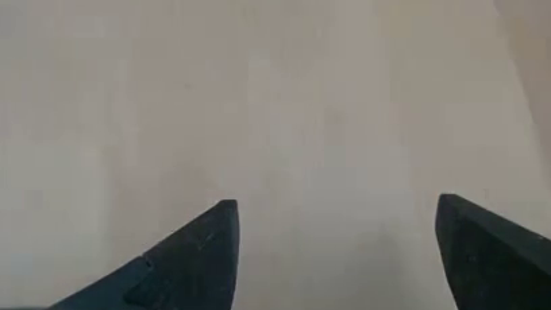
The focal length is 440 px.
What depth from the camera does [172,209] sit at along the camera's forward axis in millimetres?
128

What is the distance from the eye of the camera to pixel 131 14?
0.477 ft

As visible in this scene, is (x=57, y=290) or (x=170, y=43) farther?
(x=170, y=43)

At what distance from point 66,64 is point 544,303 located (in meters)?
0.138

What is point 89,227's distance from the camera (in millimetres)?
124

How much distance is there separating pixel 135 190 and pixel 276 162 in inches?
1.65

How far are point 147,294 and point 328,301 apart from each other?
7.3cm

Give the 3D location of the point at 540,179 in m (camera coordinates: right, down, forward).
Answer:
(0.089, 0.008, 0.143)

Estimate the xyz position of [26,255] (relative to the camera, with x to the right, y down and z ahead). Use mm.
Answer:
(-67, 27, 120)

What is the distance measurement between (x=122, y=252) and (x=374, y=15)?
0.114 meters

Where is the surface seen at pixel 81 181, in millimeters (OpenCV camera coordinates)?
(-55, 8, 128)

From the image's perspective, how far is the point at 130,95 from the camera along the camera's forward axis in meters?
0.137

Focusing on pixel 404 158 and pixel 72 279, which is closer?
pixel 72 279

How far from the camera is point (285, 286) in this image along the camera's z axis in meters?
0.125

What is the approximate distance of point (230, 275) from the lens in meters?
0.095

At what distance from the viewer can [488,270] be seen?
8.0cm

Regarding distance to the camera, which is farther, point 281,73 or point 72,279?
point 281,73

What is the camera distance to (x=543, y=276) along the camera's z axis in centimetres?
6.5

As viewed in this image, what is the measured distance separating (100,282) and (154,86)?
0.083m

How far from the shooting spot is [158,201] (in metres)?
0.128

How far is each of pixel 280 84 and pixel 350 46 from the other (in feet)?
0.095
